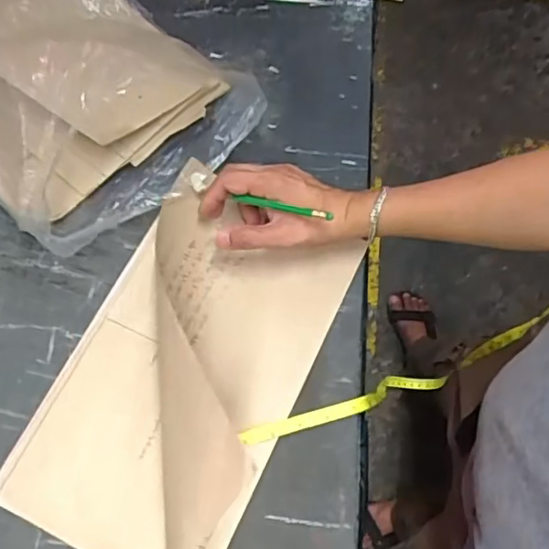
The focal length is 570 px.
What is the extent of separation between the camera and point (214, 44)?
670 mm

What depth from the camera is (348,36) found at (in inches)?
26.45

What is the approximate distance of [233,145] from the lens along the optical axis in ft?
1.96

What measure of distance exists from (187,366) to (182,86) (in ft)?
0.96

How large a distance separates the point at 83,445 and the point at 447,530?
1.461 feet

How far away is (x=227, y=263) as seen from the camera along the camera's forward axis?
57.4 cm

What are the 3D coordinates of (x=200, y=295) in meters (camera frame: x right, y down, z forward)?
(-0.070, 0.019, 0.558)

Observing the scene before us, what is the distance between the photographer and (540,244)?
1.467 ft

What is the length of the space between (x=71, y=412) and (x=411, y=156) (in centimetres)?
140.7

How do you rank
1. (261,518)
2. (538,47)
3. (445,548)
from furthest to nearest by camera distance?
1. (538,47)
2. (445,548)
3. (261,518)

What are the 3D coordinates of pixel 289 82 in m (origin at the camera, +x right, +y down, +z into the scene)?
(0.018, -0.219, 0.646)

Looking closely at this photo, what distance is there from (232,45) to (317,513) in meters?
0.51

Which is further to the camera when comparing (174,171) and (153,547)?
(174,171)

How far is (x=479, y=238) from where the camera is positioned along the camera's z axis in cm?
47.2

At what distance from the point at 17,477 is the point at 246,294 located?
0.26 metres

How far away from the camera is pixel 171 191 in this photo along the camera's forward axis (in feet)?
1.82

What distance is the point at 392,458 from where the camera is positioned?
1367mm

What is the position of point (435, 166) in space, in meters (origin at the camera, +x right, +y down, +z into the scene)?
(0.462, -0.310, 1.603)

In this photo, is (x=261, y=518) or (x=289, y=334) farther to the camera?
(x=289, y=334)

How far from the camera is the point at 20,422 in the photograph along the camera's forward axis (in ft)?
1.77

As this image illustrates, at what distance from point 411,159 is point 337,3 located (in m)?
0.99

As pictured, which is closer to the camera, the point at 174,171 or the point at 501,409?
the point at 501,409

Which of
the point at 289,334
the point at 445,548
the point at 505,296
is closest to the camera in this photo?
the point at 289,334
